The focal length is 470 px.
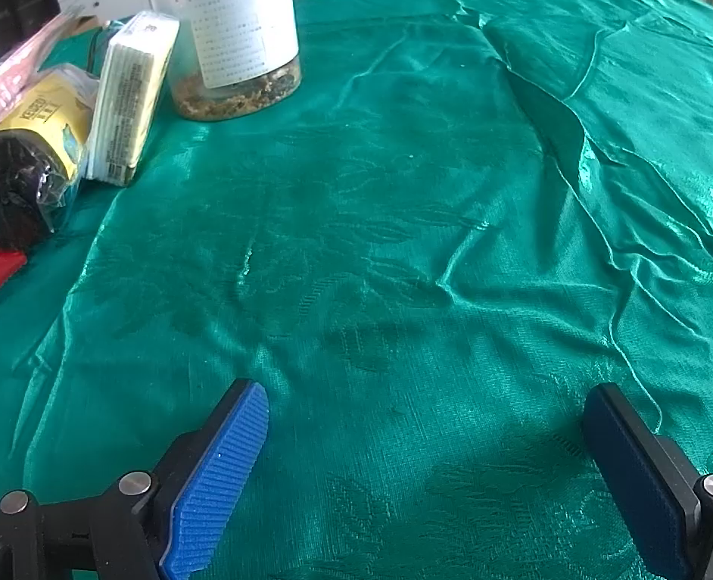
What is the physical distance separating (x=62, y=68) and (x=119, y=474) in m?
0.22

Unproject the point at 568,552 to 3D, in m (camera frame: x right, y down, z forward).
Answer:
(0.046, 0.062, 0.088)

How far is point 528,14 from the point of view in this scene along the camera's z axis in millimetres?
347

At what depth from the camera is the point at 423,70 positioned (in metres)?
0.26

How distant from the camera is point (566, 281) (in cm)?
14.1

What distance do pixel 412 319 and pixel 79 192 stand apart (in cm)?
18.8

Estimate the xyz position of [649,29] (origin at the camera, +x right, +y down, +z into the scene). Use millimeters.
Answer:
(272, -249, 331)

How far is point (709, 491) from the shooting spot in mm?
59

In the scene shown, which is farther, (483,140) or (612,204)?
(483,140)

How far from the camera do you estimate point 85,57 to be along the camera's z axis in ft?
1.32

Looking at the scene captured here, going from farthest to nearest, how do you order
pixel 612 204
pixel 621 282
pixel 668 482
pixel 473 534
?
pixel 612 204
pixel 621 282
pixel 473 534
pixel 668 482

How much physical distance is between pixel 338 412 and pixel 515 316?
59 mm

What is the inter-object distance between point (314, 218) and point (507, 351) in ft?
0.29

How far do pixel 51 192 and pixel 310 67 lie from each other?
0.19m

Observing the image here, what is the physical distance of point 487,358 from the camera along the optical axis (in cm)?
12.7

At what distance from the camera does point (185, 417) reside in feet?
0.41

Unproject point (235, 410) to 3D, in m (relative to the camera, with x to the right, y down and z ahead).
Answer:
(-0.028, 0.027, 0.102)

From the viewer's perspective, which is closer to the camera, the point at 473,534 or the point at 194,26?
the point at 473,534

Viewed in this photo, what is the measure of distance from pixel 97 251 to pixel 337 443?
0.13m

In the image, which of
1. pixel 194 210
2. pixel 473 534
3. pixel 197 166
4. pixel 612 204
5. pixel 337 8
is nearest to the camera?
pixel 473 534

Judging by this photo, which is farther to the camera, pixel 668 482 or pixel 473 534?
pixel 473 534

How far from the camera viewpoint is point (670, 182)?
0.560 ft

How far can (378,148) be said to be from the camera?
0.671 feet
